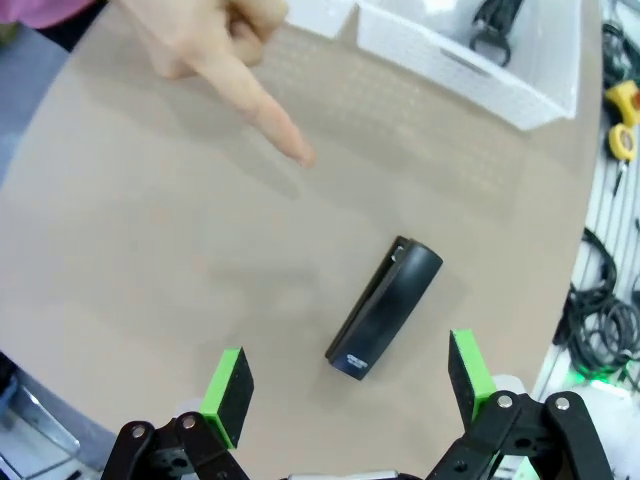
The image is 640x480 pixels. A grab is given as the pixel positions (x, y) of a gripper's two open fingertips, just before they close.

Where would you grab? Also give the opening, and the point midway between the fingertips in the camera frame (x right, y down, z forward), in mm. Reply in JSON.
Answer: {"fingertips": [[355, 289], [408, 322]], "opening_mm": 51, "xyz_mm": [48, 48, 278]}

